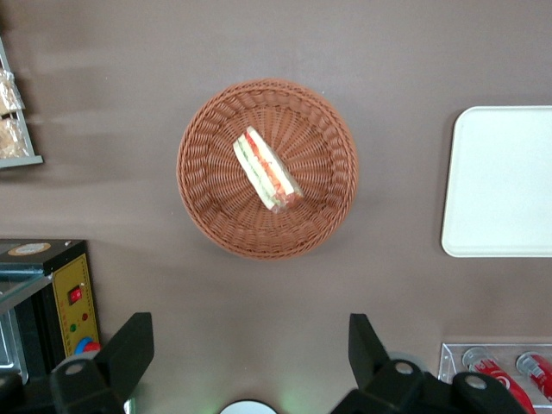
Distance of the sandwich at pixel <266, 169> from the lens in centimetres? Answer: Roughly 49.4 cm from the viewpoint.
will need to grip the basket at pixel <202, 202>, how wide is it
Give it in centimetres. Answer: Close to 29.3 cm.
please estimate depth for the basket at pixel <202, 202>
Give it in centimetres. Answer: About 57.7 cm from the camera.
